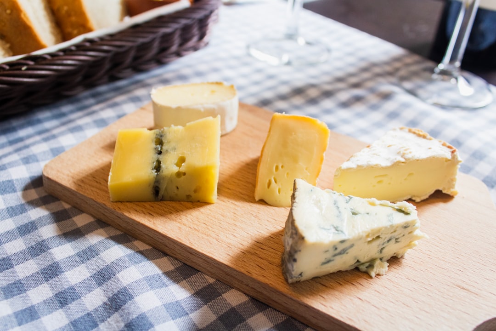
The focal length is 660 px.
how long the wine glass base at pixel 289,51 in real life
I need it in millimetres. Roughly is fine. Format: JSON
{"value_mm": 80}
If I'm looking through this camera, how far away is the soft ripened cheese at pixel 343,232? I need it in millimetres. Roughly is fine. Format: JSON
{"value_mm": 370}
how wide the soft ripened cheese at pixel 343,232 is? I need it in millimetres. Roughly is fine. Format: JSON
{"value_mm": 44}
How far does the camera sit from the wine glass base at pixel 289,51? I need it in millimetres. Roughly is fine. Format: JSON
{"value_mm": 652}
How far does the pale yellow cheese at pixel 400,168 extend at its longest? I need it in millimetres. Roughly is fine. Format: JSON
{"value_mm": 85}
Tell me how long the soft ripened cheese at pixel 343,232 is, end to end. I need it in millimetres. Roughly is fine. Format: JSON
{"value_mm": 78}
